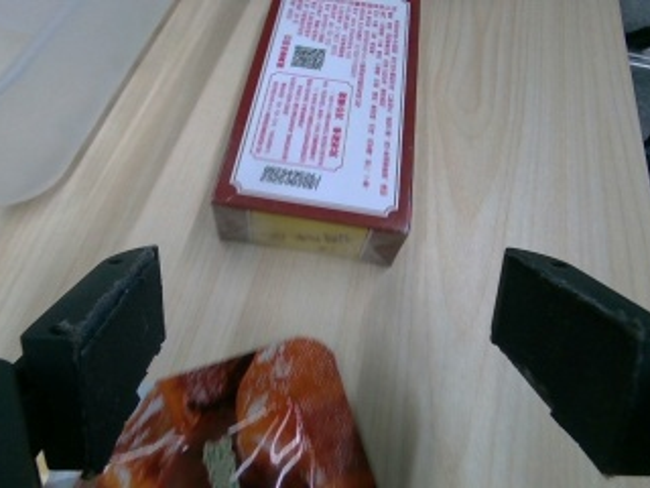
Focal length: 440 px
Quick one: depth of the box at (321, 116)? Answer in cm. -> 14.3 centimeters
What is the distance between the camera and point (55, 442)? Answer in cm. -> 6.4 centimeters
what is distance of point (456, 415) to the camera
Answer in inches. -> 5.1 inches
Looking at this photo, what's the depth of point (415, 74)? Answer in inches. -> 6.2 inches
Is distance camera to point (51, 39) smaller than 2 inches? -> no
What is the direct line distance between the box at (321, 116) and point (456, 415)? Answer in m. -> 0.099 meters
